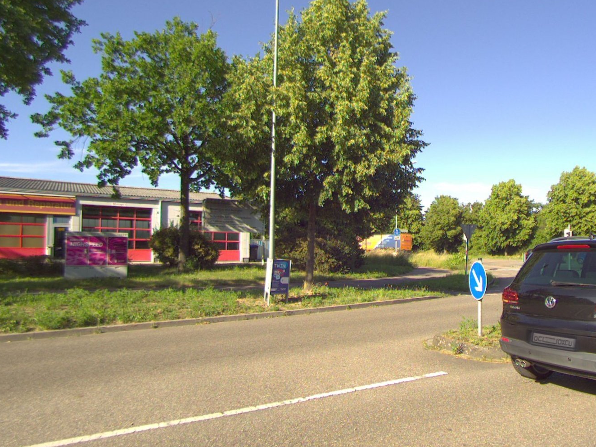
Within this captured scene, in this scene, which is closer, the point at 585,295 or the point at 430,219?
the point at 585,295

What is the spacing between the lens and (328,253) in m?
21.8

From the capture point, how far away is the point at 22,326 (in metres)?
8.77

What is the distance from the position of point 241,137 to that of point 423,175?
17.9 feet

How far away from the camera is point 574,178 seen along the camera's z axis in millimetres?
56423

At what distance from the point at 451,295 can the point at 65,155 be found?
14.9m

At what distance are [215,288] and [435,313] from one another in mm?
6892

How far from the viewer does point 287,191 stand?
13.8 metres

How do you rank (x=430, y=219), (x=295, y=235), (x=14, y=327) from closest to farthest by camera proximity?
(x=14, y=327) → (x=295, y=235) → (x=430, y=219)

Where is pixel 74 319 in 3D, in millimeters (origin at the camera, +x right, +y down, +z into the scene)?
(-4295, 1811, 9211)

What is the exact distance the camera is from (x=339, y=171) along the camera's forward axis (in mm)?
12723

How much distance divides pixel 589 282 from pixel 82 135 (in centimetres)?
1969

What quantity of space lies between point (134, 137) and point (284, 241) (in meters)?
7.98

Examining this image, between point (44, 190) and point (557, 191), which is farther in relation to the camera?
point (557, 191)

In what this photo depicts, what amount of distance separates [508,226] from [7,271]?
208ft

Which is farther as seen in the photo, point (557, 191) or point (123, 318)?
point (557, 191)

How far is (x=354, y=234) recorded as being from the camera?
94.6ft

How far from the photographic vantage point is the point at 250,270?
19.7m

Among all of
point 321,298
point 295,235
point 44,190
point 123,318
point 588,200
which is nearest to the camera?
point 123,318

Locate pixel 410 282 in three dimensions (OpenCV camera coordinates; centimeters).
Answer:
(488, 246, 1875)

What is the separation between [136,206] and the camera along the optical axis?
119ft

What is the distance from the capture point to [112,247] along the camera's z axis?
17.6 metres

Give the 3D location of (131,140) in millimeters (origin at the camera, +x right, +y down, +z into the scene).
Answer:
(-7369, -3563, 21212)
